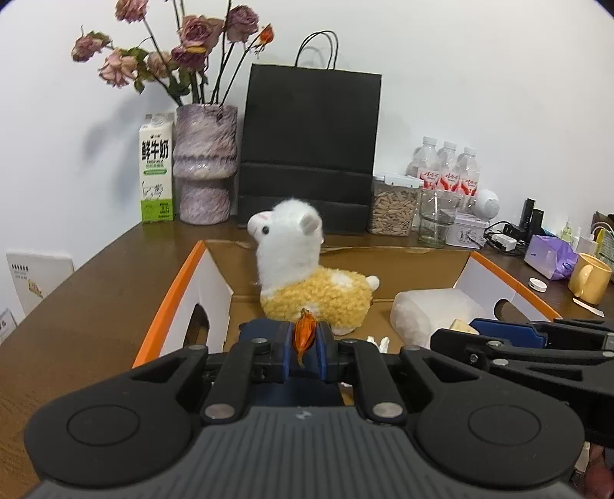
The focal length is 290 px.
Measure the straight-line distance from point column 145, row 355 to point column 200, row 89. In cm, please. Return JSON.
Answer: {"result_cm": 48.8}
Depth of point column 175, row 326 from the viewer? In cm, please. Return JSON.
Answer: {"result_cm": 16.9}
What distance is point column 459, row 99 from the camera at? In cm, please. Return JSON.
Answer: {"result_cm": 56.9}
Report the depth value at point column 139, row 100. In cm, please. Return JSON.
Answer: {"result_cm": 53.6}
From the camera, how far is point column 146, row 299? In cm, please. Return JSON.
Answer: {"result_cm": 29.7}
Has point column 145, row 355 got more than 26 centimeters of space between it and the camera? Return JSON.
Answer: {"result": false}
